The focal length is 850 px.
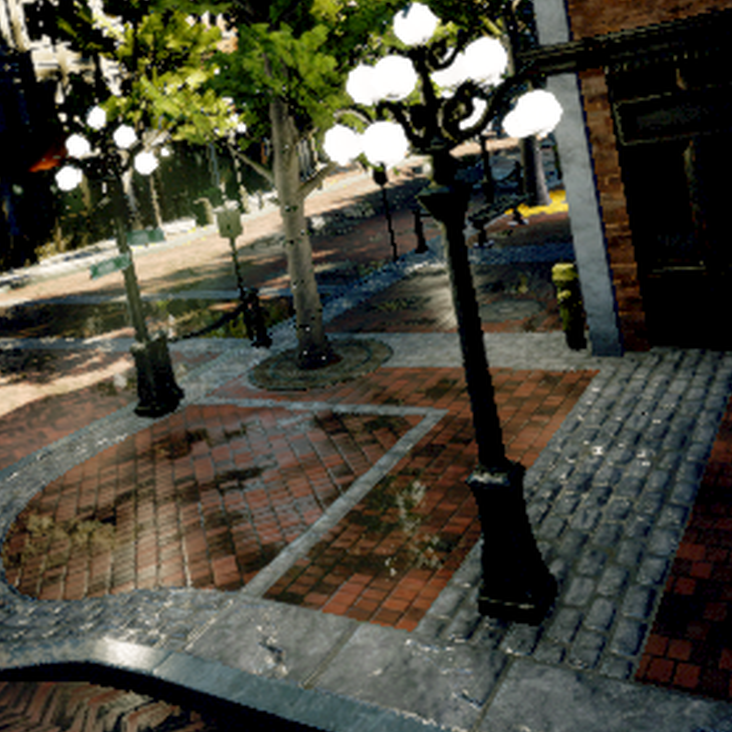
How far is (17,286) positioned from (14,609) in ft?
58.0

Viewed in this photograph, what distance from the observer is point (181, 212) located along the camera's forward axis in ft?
102

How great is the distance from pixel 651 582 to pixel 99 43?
22.3m

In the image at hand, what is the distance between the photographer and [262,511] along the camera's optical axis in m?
7.50

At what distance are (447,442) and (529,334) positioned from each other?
10.00 feet

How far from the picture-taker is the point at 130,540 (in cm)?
753

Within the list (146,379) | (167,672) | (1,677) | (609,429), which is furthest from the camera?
(146,379)

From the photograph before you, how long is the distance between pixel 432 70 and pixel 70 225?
2541 cm

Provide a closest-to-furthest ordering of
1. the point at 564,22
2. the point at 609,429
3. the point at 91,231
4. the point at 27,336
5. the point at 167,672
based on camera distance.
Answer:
the point at 167,672 → the point at 609,429 → the point at 564,22 → the point at 27,336 → the point at 91,231

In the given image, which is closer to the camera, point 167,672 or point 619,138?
point 167,672

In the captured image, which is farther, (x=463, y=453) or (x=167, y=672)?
(x=463, y=453)

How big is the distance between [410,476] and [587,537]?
176 centimetres

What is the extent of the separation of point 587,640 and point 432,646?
0.88 metres

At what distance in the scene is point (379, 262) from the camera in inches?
683

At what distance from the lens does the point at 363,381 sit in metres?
10.2

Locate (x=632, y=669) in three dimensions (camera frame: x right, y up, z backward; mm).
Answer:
(1375, -1521, -5098)

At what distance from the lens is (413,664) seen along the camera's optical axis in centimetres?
539

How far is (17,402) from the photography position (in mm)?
12175

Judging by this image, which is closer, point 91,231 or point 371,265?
point 371,265

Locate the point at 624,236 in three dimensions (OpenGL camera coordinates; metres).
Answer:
(2.73, 1.42, -9.19)

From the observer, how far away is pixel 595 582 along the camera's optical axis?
19.2ft

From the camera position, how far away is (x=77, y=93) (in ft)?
77.1

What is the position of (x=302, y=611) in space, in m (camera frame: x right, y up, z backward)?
(-0.44, -1.54, -6.04)
